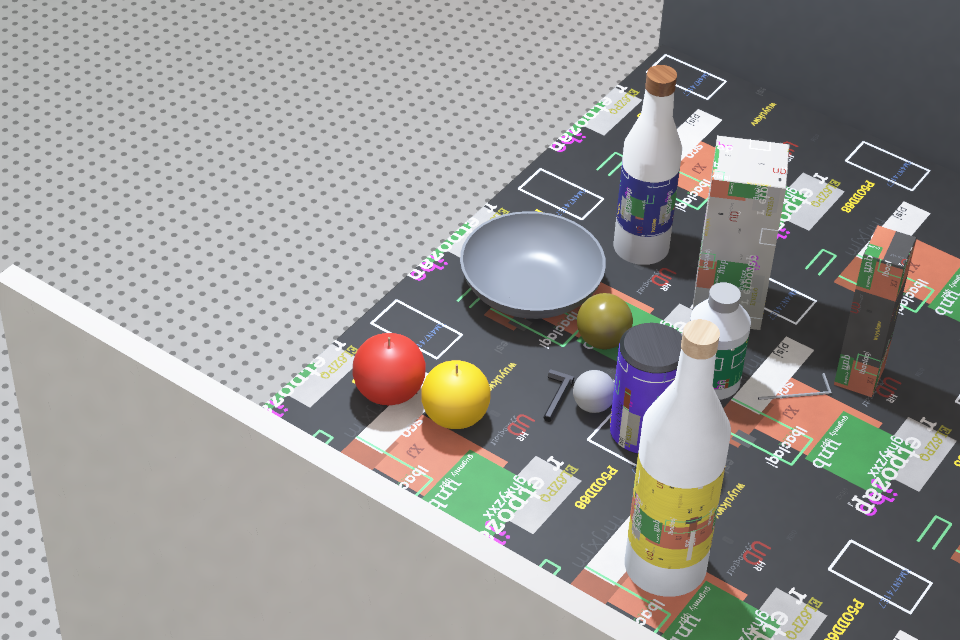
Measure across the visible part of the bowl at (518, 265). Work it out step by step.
Actual size ≈ 15.0 cm
Edges: (461, 265), (605, 265)
Size in pixels = 605 - 461 = 144 px
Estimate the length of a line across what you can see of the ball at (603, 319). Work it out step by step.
Actual size ≈ 5.5 cm
Edges: (588, 342), (619, 297)
Size in pixels = √((619 - 588)² + (342 - 297)²) = 55 px
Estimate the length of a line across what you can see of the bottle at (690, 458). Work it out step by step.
Actual size ≈ 7.5 cm
Edges: (639, 450), (725, 464)
Size in pixels = √((725 - 639)² + (464 - 450)²) = 87 px
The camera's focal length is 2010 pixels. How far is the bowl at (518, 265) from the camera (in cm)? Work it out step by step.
Depth = focal length × actual size / size in pixels = 2010 × 15.0 / 144 = 209.4 cm
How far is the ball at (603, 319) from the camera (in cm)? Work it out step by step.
Depth = focal length × actual size / size in pixels = 2010 × 5.5 / 55 = 201.0 cm
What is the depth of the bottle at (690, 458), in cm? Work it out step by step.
Depth = focal length × actual size / size in pixels = 2010 × 7.5 / 87 = 173.3 cm
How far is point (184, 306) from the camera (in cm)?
326.1
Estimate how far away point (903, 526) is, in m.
1.89
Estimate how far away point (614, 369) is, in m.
2.03
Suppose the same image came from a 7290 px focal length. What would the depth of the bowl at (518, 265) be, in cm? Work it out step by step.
Depth = focal length × actual size / size in pixels = 7290 × 15.0 / 144 = 759.4 cm
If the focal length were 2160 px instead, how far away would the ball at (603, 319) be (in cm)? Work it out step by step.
Depth = focal length × actual size / size in pixels = 2160 × 5.5 / 55 = 216.0 cm
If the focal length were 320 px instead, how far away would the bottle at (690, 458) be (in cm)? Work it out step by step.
Depth = focal length × actual size / size in pixels = 320 × 7.5 / 87 = 27.6 cm
